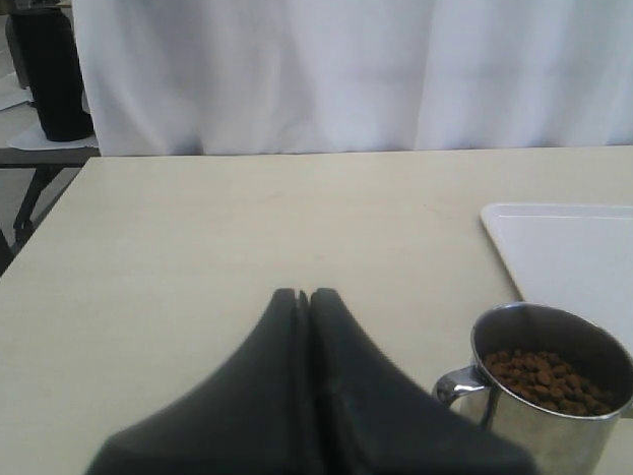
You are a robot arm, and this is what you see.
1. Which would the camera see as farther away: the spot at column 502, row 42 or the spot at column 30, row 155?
the spot at column 30, row 155
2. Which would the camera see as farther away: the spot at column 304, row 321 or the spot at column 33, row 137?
the spot at column 33, row 137
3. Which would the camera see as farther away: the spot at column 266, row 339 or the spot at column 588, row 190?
the spot at column 588, row 190
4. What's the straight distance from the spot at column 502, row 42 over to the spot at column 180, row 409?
Around 63.3 cm.
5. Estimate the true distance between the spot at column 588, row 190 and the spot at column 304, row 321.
Around 57.6 cm, point to point.
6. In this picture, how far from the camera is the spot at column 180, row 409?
6.6 cm from the camera.
